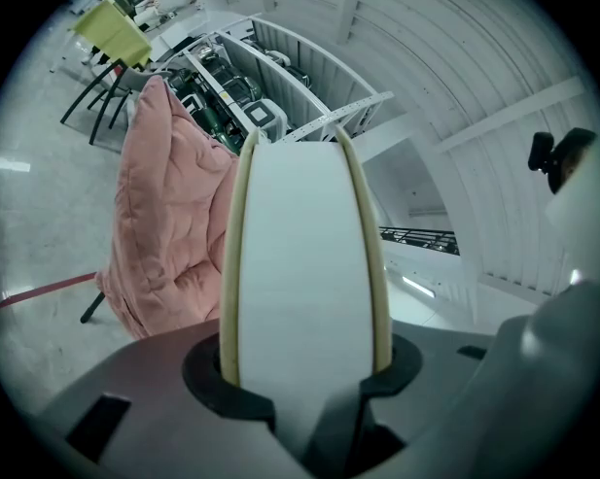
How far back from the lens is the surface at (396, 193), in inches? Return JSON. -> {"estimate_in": 240.0}
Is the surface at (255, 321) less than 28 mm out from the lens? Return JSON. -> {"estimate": false}
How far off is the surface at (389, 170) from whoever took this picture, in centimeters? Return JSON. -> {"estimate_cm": 597.9}
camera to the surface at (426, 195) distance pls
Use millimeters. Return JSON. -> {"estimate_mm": 4723}
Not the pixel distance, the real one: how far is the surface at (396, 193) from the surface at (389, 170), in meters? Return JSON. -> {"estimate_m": 1.172}
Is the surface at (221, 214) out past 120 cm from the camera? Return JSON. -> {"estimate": false}
